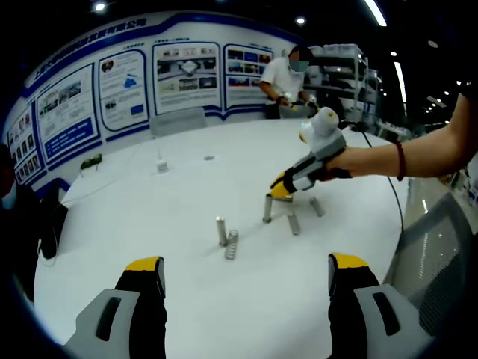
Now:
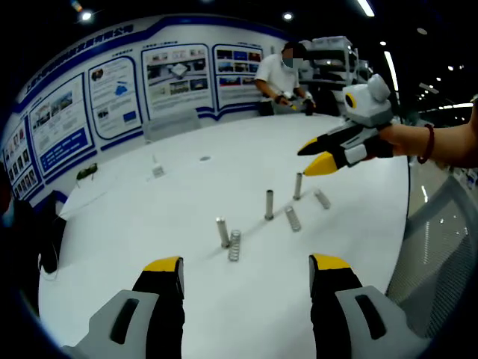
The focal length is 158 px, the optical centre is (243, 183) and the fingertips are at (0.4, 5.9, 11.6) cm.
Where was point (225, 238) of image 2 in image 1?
[223, 237]
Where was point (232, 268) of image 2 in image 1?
[229, 266]
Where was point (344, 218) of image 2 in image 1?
[341, 225]
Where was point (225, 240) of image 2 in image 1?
[223, 239]
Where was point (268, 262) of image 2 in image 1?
[263, 263]
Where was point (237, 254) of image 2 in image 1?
[234, 252]
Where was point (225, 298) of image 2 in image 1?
[220, 294]
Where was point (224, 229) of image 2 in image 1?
[223, 228]
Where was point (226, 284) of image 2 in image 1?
[221, 281]
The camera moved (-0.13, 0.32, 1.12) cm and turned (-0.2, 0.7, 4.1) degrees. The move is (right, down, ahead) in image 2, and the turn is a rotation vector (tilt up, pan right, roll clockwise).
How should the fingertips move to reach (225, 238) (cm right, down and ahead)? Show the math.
Match in image 1: (223, 237)
Lens distortion: small
Without the rotation = (223, 237) rotated by (0.2, -0.7, -4.1) degrees = (225, 238)
Parallax in x = 225 − 225 = 0 px, too small to triangulate
Depth ≈ 21.8 cm
Right of the camera ≈ -2.6 cm
Down from the camera ≈ 8.0 cm
From the fingertips = (right, down, depth) − fingertips = (-2.6, 8.0, 21.8) − (0.4, 5.9, 11.6) = (-3.0, 2.1, 10.2) cm
If I closed now, would that point be between the fingertips? no
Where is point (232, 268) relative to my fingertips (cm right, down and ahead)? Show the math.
Match in image 1: (229, 266)
Lens distortion: small
Without the rotation = (229, 266) rotated by (0.2, -0.7, -4.1) degrees = (233, 266)
Parallax in y = 266 − 268 = -2 px, too small to triangulate
Depth ≈ 20.0 cm
Right of the camera ≈ -1.5 cm
Down from the camera ≈ 11.9 cm
From the fingertips = (right, down, depth) − fingertips = (-1.5, 11.9, 20.0) − (0.4, 5.9, 11.6) = (-1.9, 6.0, 8.4) cm
If I closed now, would that point be between the fingertips? no
